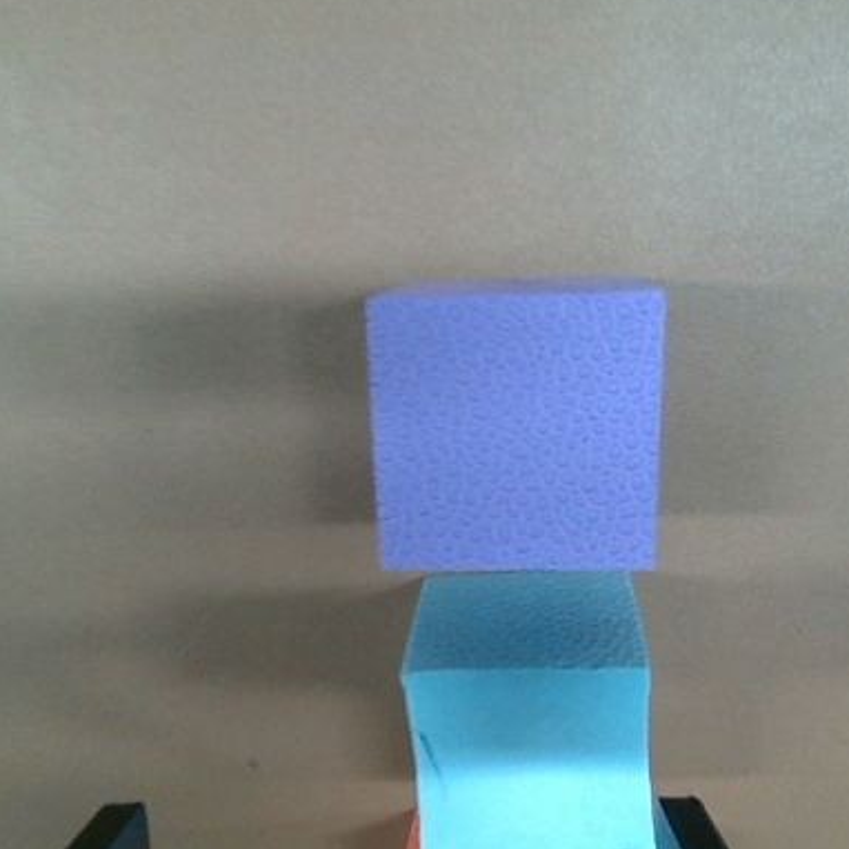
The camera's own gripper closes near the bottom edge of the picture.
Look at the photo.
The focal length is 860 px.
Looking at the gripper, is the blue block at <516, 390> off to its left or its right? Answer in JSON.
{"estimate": "right"}
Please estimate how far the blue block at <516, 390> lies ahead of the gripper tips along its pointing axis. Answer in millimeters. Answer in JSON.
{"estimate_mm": 21}
